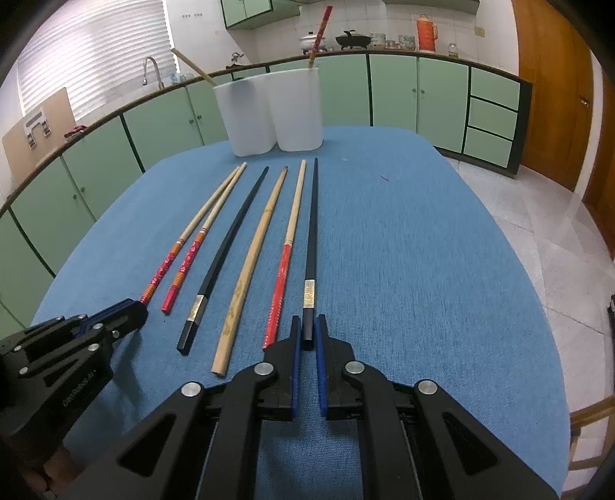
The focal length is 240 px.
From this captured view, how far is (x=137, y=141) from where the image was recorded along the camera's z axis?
1025mm

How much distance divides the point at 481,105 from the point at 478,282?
1723 millimetres

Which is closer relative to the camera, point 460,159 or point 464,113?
point 464,113

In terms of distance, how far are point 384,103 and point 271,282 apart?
1829mm

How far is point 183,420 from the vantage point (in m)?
0.047

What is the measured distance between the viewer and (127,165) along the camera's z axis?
3.386 feet

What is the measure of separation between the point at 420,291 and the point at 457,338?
3.8cm

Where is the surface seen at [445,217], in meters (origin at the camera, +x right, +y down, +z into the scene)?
(0.120, -0.039, 0.178)

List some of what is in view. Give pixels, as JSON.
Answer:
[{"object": "wooden chair", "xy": [590, 413]}]

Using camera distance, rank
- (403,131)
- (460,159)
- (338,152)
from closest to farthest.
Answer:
(338,152)
(403,131)
(460,159)

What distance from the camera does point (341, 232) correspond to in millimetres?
178

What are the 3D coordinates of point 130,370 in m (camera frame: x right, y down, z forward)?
(-0.117, 0.072, 0.112)

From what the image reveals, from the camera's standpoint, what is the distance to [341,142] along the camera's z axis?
32.6 cm

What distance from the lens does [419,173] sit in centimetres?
23.5

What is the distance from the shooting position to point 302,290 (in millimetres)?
145

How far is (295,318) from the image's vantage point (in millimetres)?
120

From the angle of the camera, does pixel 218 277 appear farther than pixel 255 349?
Yes

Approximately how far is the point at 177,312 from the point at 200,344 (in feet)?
0.115
